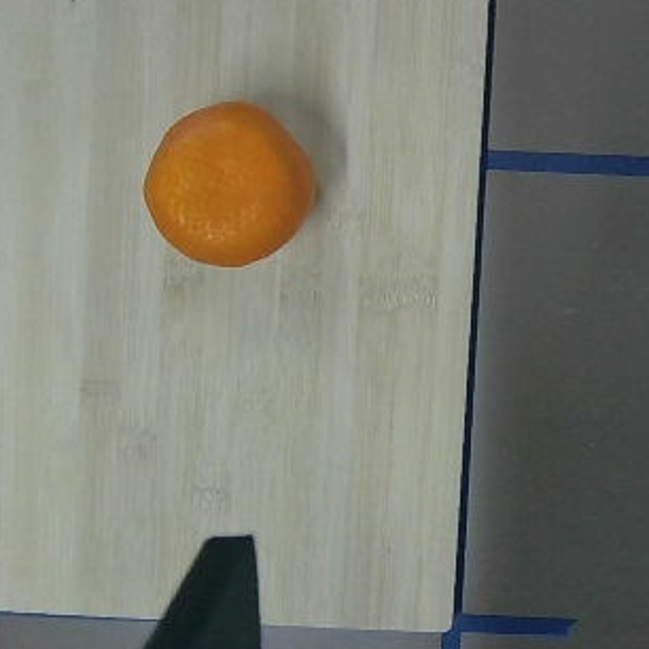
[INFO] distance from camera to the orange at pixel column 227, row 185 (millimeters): 414
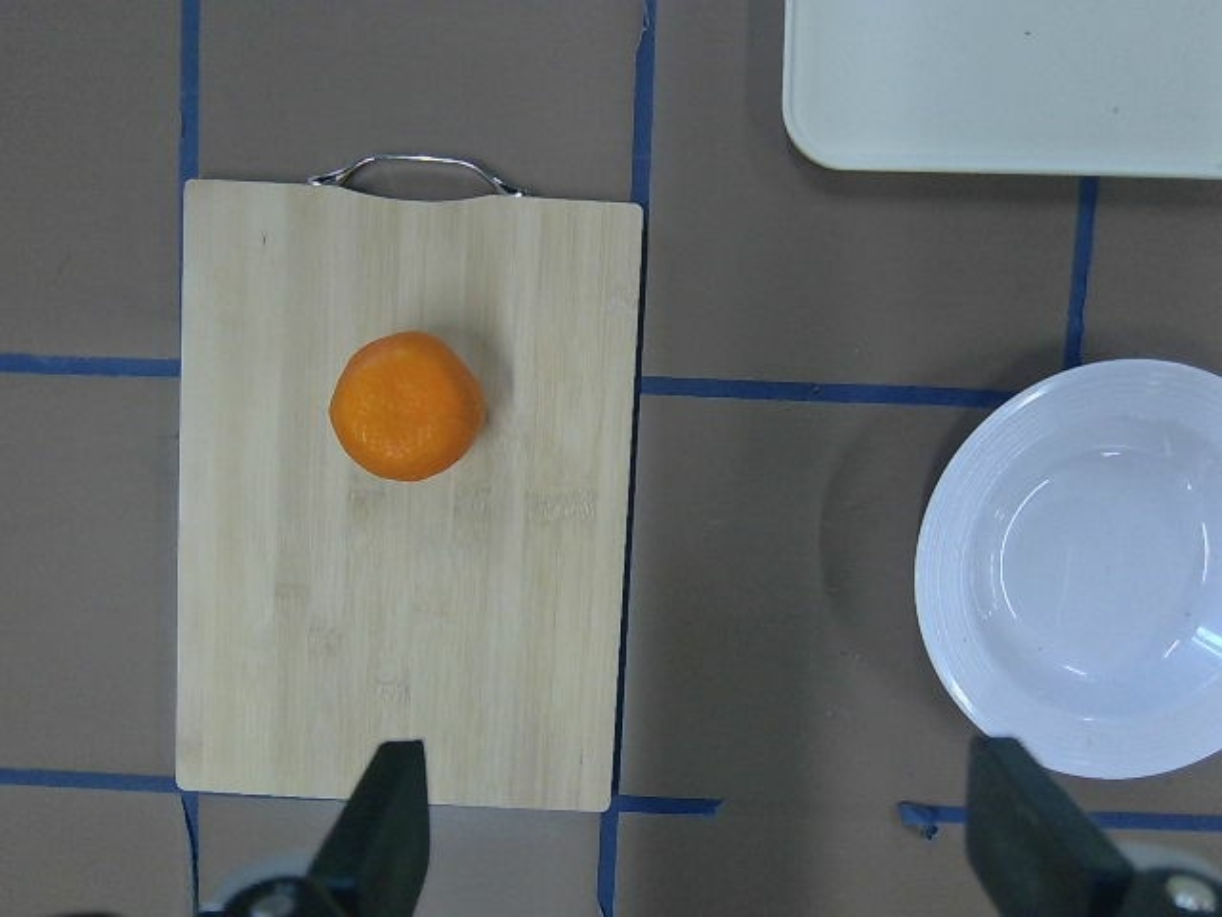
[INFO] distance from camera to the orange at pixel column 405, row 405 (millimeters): 411
